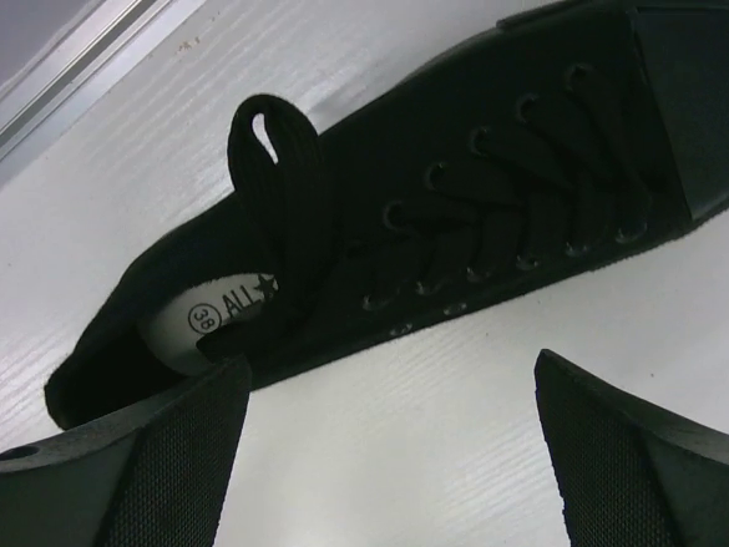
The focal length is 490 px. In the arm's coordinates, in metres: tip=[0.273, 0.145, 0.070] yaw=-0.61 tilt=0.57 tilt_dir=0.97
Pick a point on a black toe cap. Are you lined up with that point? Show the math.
Black toe cap: at (714, 61)
Spot straight below the gripper: (390, 301)
Error right in the picture: about 0.094 m
Error up in the picture: about 0.087 m
Picture right, in the arm's axes = (cos(yaw), sin(yaw)) = (cos(-0.61), sin(-0.61)) = (0.820, -0.573)
Picture up, in the arm's axes = (-sin(yaw), cos(yaw)) = (0.573, 0.820)
Move = error right * picture right + error up * picture up = 0.094 * (0.820, -0.573) + 0.087 * (0.573, 0.820) = (0.127, 0.017) m
New position = tip + move = (0.273, 0.145) + (0.127, 0.017) = (0.400, 0.162) m
Distance to move = sqrt(0.127^2 + 0.017^2) = 0.128 m
Lined up (within 0.02 m)? 0.128 >= 0.02, so no
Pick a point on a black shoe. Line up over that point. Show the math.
Black shoe: at (576, 137)
Spot straight below the gripper: (390, 301)
Error right in the picture: about 0.053 m
Error up in the picture: about 0.065 m
Picture right, in the arm's axes = (cos(yaw), sin(yaw)) = (cos(-0.61), sin(-0.61)) = (0.820, -0.573)
Picture up, in the arm's axes = (-sin(yaw), cos(yaw)) = (0.573, 0.820)
Move = error right * picture right + error up * picture up = 0.053 * (0.820, -0.573) + 0.065 * (0.573, 0.820) = (0.081, 0.023) m
New position = tip + move = (0.273, 0.145) + (0.081, 0.023) = (0.354, 0.168) m
Distance to move = sqrt(0.081^2 + 0.023^2) = 0.084 m
Lined up to begin with (within 0.02 m)? 0.084 >= 0.02, so no
